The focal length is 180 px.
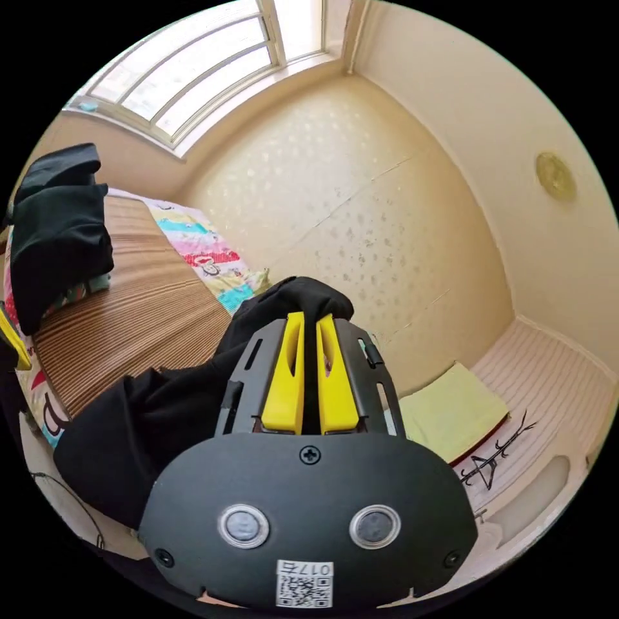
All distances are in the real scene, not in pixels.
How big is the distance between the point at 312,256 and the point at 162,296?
4.633ft

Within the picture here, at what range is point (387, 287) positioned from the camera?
1.84 meters

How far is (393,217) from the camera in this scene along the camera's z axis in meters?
1.58

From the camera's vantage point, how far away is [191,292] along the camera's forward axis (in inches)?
35.63

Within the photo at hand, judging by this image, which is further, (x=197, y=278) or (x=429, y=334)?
(x=429, y=334)

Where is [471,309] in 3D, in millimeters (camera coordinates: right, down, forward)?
(2118, -96, 1805)

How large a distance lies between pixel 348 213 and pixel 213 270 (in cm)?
136.7

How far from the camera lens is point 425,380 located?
2.17m

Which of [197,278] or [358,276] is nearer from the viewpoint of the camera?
[197,278]

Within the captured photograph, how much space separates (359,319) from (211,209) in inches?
83.00

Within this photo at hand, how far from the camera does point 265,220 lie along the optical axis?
1.69 m

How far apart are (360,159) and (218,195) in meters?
1.58

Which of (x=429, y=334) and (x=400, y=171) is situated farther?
(x=429, y=334)

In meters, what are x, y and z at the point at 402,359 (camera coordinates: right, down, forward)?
(1.175, 0.539, 2.102)

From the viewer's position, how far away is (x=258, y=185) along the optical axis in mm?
1573

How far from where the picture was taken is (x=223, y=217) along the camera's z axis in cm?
169.7

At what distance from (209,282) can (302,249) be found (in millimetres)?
999

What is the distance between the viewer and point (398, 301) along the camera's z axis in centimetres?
187.2

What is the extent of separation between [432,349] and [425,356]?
5.00 inches

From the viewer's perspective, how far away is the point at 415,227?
1.58 meters

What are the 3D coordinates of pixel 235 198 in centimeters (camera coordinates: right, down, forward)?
(-81.0, -129.0, 162.6)
